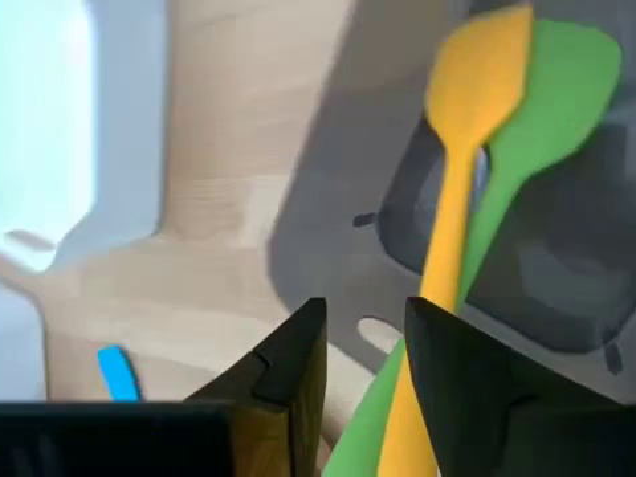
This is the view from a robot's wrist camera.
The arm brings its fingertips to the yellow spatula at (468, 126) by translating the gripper 44 mm right, 40 mm up and 68 mm forward.
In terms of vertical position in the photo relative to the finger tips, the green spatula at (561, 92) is further up.
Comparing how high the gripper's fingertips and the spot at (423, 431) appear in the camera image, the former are higher.
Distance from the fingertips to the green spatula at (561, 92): 116 mm.
